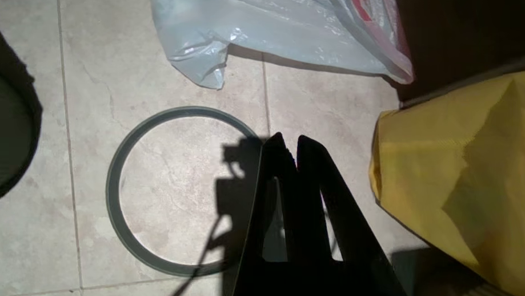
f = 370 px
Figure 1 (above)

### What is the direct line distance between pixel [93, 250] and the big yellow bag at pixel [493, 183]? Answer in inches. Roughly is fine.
~21 inches

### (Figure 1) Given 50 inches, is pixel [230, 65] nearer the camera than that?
yes

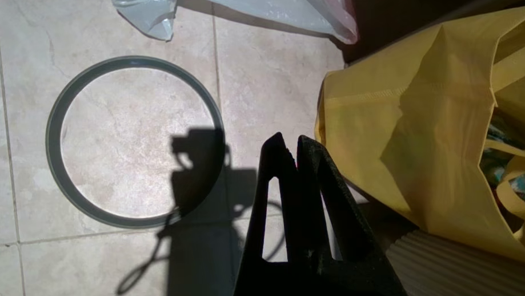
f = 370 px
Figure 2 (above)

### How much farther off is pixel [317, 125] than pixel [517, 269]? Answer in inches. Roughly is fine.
~10 inches

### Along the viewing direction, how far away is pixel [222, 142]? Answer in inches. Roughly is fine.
~23 inches

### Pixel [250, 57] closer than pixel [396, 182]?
no

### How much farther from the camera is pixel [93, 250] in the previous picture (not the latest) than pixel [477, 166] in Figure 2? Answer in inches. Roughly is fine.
10 inches

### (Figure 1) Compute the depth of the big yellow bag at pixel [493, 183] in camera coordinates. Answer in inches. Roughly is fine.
~15 inches

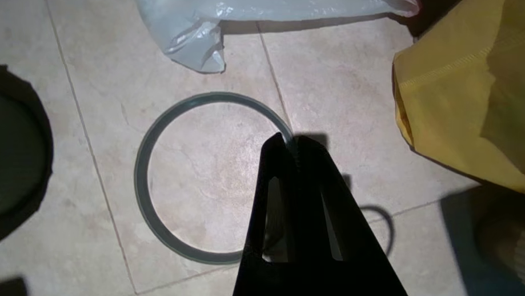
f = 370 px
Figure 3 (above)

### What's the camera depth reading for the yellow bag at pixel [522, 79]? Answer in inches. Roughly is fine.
~13 inches

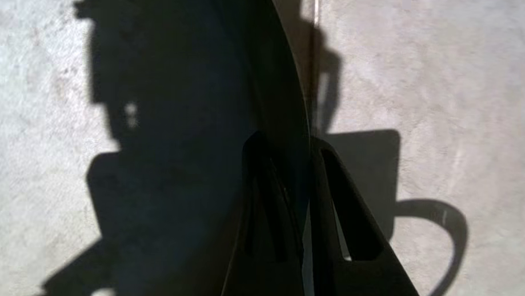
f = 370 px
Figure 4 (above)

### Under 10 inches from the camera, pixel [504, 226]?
yes

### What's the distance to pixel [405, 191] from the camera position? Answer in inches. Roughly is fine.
~6 inches

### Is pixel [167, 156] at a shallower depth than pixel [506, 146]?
yes

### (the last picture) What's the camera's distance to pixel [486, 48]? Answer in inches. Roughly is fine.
~6 inches

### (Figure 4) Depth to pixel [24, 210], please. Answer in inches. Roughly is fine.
~5 inches

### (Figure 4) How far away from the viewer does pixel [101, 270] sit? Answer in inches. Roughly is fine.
~5 inches

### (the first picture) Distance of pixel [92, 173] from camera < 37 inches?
yes

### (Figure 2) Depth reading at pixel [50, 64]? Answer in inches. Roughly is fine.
~21 inches

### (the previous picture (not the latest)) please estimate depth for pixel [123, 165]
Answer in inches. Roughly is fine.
~22 inches

